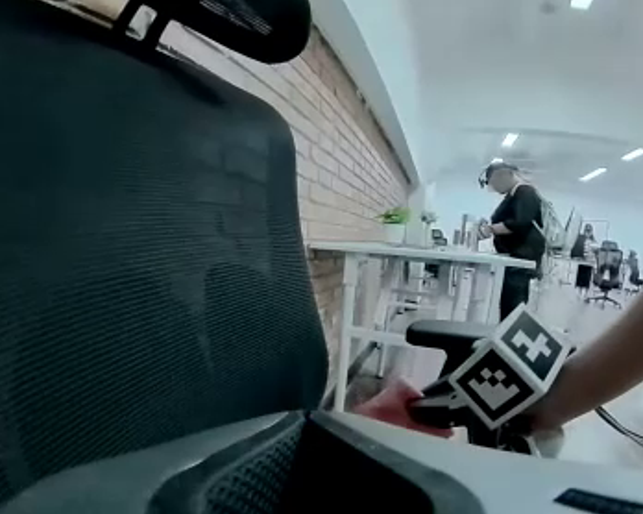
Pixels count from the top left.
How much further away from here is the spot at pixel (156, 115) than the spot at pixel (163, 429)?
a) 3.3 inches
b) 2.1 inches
b
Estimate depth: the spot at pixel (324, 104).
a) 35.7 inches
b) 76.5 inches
a
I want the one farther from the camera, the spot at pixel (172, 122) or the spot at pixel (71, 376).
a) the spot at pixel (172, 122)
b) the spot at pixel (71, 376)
a
